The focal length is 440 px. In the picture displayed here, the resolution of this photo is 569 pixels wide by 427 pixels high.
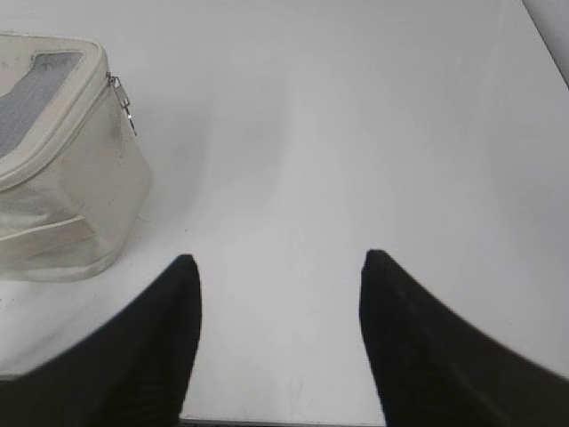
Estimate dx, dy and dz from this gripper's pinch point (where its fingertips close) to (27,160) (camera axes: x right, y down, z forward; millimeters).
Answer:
(-155, -48, 143)

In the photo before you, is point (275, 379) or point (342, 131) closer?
point (275, 379)

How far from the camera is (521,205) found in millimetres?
413

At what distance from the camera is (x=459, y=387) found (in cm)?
6.3

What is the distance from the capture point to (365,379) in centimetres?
32.5

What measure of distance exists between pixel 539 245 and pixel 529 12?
0.381 m

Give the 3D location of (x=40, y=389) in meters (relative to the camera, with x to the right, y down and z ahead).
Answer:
(-0.036, 0.028, 0.064)

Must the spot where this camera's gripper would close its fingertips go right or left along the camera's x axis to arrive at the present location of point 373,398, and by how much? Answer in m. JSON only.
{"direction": "right", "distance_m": 0.064}

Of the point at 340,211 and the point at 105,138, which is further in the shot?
the point at 340,211

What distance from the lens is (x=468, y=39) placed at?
0.562 meters

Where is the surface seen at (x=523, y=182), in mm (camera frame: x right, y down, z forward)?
(230, -14, 428)

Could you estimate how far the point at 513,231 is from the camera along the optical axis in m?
0.396

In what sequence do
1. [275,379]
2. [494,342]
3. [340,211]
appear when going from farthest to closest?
[340,211], [275,379], [494,342]

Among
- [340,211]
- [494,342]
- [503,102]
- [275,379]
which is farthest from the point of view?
[503,102]

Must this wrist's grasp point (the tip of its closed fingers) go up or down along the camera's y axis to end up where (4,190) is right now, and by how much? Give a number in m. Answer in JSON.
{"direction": "up", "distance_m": 0.030}

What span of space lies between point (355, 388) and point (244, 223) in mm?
168

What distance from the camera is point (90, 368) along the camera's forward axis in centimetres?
6.9

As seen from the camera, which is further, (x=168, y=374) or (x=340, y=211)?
(x=340, y=211)

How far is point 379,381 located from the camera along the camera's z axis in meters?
0.107

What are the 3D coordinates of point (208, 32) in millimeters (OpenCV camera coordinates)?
(-103, -218, 580)

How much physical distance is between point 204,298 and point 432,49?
41.4 centimetres

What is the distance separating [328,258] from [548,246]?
0.194 meters

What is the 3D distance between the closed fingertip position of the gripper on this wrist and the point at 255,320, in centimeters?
24.3

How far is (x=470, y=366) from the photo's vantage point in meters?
0.069

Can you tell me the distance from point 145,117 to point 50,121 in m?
0.214

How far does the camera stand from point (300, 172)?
0.440 metres

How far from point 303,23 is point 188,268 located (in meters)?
0.544
